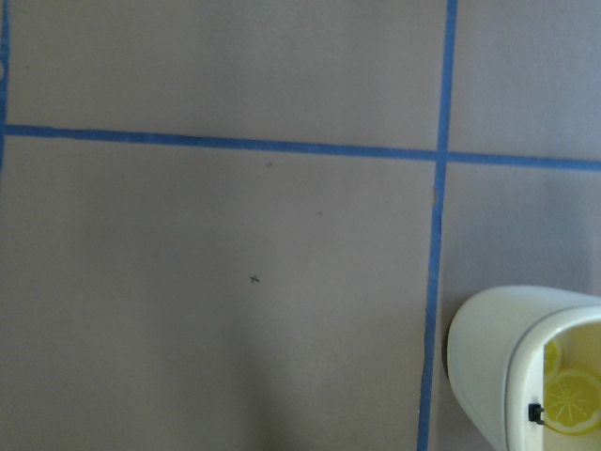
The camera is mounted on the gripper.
Report the depth value at point 465,174. A rough figure will do.
41 cm.
Give me the depth of point 161,376. A rough figure will do.
40 cm.
distance from point 465,174 to point 453,93? A rough figure will do.
8 cm.
What is the distance between the camera and point 80,143? A rough figure will do.
39 cm.
